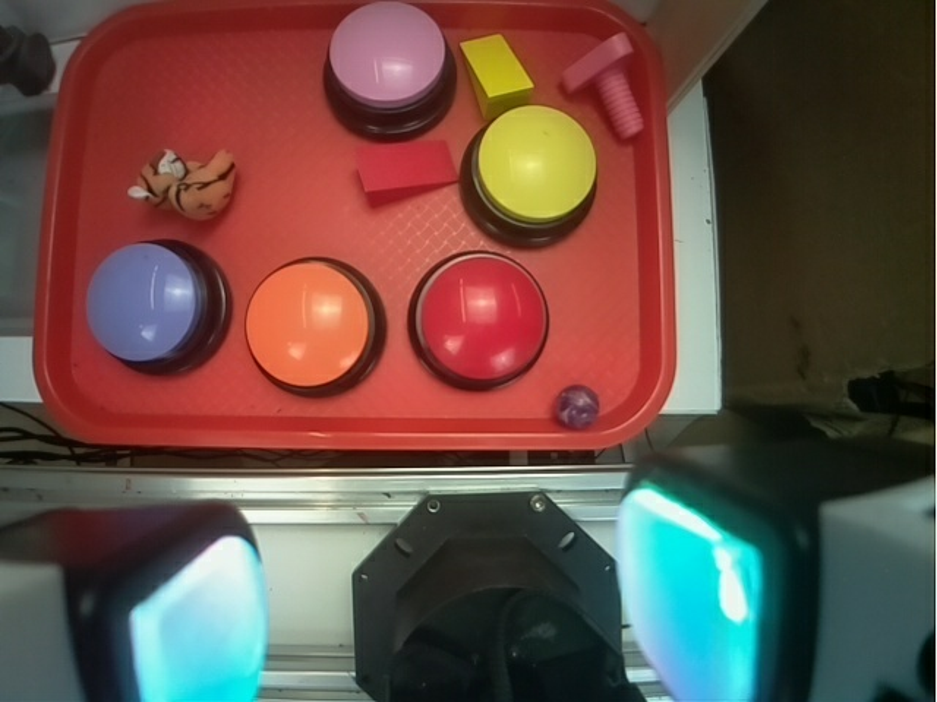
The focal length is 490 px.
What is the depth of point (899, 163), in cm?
20.1
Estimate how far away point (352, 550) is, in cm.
28.7
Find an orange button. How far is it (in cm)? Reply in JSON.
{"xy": [309, 322], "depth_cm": 26.8}
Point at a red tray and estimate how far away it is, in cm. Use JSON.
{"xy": [88, 132], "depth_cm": 30.2}
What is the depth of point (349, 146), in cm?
30.6
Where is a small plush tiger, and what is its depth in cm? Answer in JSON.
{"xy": [185, 183], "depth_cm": 27.6}
